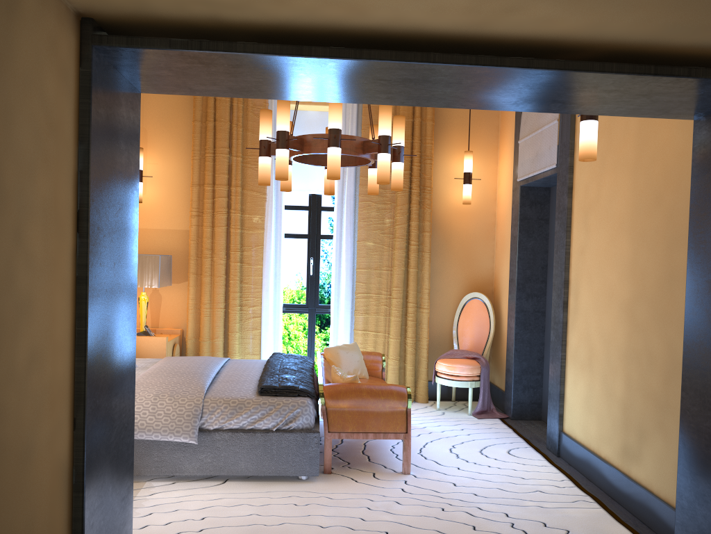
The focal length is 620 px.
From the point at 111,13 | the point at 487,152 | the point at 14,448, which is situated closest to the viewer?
the point at 14,448

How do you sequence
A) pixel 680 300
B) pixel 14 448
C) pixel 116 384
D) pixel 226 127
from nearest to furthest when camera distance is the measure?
pixel 14 448, pixel 116 384, pixel 680 300, pixel 226 127

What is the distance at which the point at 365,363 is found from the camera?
5.50 metres

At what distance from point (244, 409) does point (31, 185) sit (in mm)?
2456

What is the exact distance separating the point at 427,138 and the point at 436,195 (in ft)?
1.95

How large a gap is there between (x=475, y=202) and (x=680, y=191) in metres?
3.25

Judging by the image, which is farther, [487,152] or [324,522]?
[487,152]

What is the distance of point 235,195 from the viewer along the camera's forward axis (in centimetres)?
606

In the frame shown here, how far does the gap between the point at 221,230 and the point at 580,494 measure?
3.94 metres

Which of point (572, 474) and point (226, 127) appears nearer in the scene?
point (572, 474)

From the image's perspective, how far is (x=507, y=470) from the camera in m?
4.28

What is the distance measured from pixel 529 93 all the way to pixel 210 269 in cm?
425

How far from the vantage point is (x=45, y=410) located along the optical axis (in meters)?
1.83

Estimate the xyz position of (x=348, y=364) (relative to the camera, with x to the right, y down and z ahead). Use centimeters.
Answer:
(-6, 72, 527)

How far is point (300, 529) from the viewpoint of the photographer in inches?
128

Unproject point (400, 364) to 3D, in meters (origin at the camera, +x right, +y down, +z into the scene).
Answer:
(0.46, 0.87, 6.30)

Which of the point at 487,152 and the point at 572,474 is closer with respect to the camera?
the point at 572,474

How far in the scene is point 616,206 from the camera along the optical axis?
3.92 meters

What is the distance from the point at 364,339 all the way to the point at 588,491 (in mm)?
2807

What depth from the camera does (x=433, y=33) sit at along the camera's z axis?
2.07m

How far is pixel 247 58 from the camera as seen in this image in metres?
2.11

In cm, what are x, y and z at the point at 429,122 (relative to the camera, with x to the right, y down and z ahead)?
(74, -158, 618)

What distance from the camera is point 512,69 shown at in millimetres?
2142
